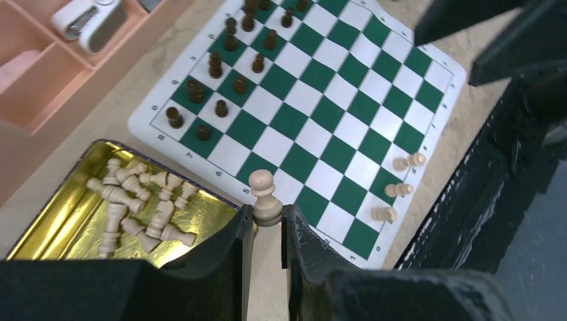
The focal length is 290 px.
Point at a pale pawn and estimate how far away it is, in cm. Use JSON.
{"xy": [268, 205], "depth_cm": 13.6}
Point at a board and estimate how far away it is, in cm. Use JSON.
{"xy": [343, 107], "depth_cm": 36.8}
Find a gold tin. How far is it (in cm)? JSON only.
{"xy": [61, 235], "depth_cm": 27.5}
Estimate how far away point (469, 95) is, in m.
0.42
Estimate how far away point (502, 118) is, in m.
0.41
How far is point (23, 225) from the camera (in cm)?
27.6
